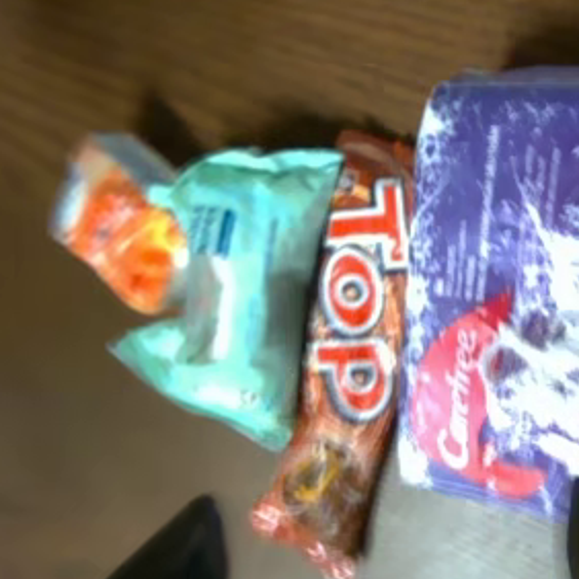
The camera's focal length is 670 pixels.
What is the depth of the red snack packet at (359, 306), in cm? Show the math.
True size ≈ 16.5 cm
Edges: (303, 549), (397, 143)
Size in pixels = √((397 − 303)² + (549 − 143)²) = 417 px
Distance from the camera = focal length × true size / size in pixels = 670 × 16.5 / 417 = 26.5 cm
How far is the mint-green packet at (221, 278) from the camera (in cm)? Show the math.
True size ≈ 10.6 cm
Edges: (198, 411), (244, 150)
Size in pixels = √((244 − 198)² + (411 − 150)²) = 265 px
Distance from the camera = focal length × true size / size in pixels = 670 × 10.6 / 265 = 26.8 cm
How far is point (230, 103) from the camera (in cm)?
28.7
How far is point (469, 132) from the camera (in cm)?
18.6
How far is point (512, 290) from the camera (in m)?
0.184
